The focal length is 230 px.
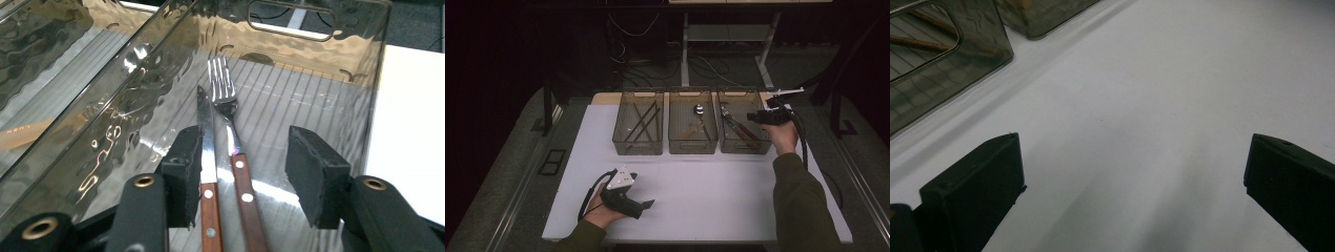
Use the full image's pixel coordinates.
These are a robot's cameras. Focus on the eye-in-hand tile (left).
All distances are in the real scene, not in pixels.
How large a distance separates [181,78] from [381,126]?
0.192 m

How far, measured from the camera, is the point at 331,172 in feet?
0.227

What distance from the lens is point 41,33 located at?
0.277 meters

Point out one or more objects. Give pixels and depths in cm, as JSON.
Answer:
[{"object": "knife", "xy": [206, 123], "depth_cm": 21.7}, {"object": "fork", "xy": [222, 87], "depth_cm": 24.2}]

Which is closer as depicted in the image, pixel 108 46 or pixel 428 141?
pixel 428 141

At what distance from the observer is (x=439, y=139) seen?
18.6 cm

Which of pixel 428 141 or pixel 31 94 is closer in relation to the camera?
pixel 428 141

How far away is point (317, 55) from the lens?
23.6cm

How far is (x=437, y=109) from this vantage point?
199mm

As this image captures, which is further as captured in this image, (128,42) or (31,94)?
(31,94)

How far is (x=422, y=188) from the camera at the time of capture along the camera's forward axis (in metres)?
0.169

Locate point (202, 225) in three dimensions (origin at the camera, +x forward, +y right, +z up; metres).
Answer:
(0.168, -0.015, -0.073)

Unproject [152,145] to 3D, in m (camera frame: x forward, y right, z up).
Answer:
(0.213, -0.065, -0.018)

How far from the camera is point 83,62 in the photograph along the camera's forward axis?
288 mm

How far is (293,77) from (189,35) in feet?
0.382

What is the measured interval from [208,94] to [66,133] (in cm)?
13.0

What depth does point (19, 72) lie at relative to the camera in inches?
10.45

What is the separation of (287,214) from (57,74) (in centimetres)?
30.6
